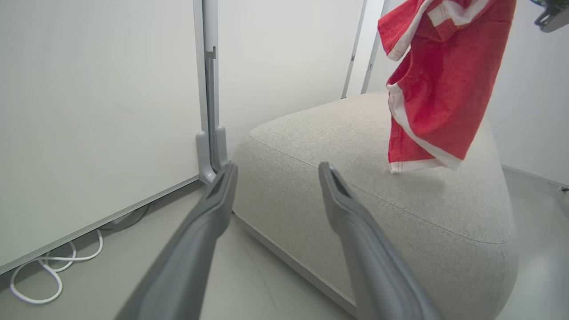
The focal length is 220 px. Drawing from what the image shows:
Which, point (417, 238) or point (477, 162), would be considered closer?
point (417, 238)

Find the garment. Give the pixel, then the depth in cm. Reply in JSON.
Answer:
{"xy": [438, 89], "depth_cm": 28.9}

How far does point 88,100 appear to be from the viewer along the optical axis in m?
0.456

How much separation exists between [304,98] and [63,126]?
951mm

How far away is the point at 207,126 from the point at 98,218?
401mm

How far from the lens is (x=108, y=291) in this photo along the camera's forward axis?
1.581ft

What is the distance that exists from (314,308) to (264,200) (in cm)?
28.1

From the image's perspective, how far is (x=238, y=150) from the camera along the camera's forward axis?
21.16 inches

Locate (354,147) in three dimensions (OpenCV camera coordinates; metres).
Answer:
(0.141, -0.011, 0.435)

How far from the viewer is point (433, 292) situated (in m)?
0.294

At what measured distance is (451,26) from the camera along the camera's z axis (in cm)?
23.9

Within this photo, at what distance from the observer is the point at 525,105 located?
0.965 m

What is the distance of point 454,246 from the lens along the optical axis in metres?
0.284

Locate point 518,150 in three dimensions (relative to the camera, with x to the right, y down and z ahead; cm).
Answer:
(115.7, -1.1, 101.1)

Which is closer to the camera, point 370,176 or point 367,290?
point 367,290

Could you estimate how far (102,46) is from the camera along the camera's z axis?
443 mm

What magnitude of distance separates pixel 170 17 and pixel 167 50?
79 mm

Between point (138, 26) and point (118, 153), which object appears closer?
point (138, 26)
